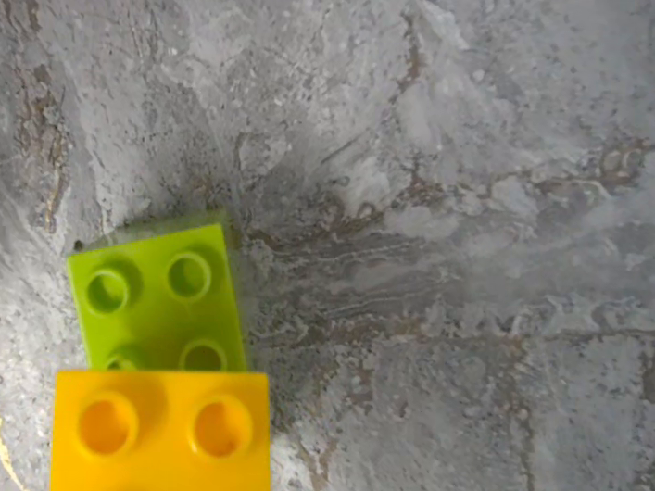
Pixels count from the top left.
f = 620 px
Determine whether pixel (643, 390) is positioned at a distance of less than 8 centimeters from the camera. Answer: No.
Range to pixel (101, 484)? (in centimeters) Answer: 7.9 centimeters from the camera.
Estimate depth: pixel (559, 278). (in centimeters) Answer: 18.0 centimeters from the camera.
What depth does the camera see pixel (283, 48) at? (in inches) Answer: Somewhere near 6.4 inches.
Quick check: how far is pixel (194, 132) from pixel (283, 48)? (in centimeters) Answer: Somewhere around 3.0 centimeters.
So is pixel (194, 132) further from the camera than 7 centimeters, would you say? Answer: Yes.
